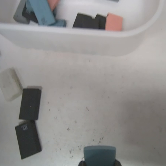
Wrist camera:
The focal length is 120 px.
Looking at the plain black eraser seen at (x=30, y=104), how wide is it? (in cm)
Probably around 2.7cm.

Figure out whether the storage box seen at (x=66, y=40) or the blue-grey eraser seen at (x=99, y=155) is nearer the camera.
The blue-grey eraser is the nearer one.

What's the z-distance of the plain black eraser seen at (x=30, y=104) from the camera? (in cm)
Close to 18.2cm.

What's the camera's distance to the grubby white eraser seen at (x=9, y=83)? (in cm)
The camera is 19.1cm from the grubby white eraser seen at (x=9, y=83).

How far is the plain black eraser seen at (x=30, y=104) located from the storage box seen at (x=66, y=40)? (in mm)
Looks like 100mm.

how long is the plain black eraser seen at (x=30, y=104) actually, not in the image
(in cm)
Somewhere around 4.7cm.

